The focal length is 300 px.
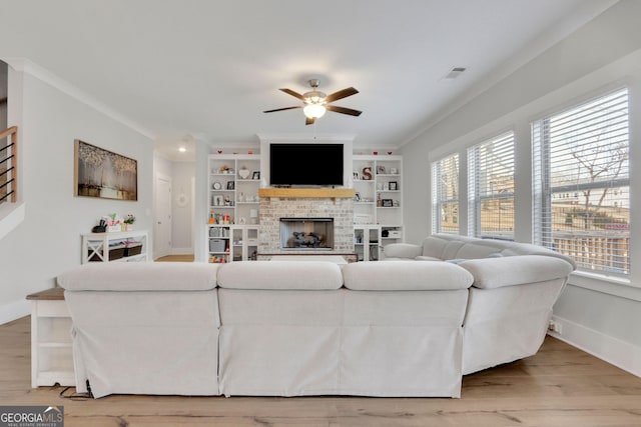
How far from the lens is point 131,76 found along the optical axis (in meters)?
3.36

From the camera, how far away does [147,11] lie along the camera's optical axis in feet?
7.52

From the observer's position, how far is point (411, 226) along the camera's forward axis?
5965mm

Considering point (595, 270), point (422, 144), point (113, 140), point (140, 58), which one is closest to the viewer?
point (595, 270)

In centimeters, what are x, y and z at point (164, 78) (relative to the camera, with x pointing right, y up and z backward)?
(-178, 154, -341)

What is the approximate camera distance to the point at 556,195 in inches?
105

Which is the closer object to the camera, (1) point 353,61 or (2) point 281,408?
(2) point 281,408

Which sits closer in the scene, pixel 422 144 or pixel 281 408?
pixel 281 408

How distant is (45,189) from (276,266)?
11.1 ft

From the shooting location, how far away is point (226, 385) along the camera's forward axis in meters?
1.68

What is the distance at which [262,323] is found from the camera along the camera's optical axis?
1.64m

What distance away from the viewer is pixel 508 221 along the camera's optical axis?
3.30 metres

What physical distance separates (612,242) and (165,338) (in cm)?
306

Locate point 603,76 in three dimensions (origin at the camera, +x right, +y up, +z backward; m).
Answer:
(2.07, 1.01, -2.19)

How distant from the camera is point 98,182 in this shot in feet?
13.8

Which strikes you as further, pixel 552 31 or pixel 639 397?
pixel 552 31

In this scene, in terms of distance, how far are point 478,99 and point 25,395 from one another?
15.9ft

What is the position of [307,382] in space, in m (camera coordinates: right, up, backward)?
(-0.07, -0.95, -1.67)

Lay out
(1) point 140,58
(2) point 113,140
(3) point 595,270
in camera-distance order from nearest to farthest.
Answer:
(3) point 595,270
(1) point 140,58
(2) point 113,140

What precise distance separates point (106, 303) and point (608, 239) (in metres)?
3.34

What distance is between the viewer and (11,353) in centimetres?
222

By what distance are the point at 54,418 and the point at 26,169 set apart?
2.81 metres

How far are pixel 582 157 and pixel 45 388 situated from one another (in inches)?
160
